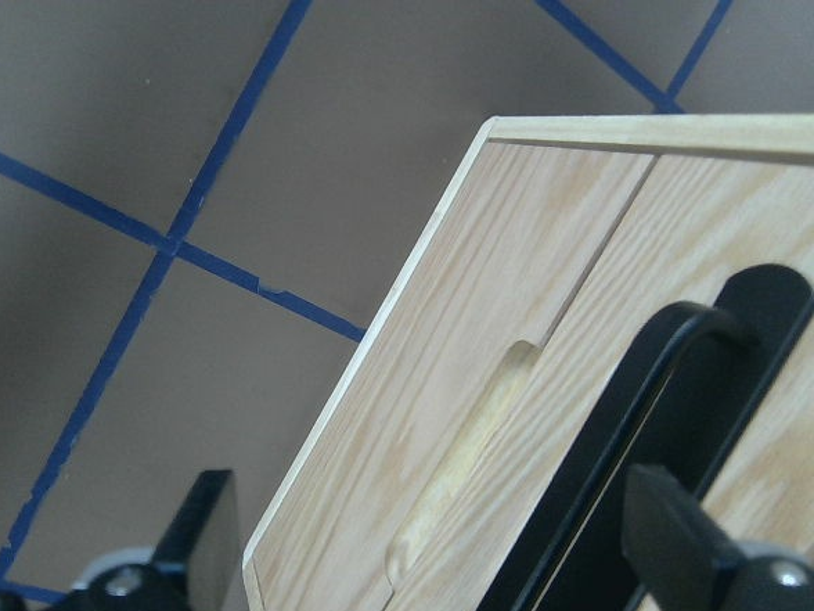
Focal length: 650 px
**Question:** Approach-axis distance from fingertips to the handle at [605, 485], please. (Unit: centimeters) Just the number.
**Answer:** 1.7

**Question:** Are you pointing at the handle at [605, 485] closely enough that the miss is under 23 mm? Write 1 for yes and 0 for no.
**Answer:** 0

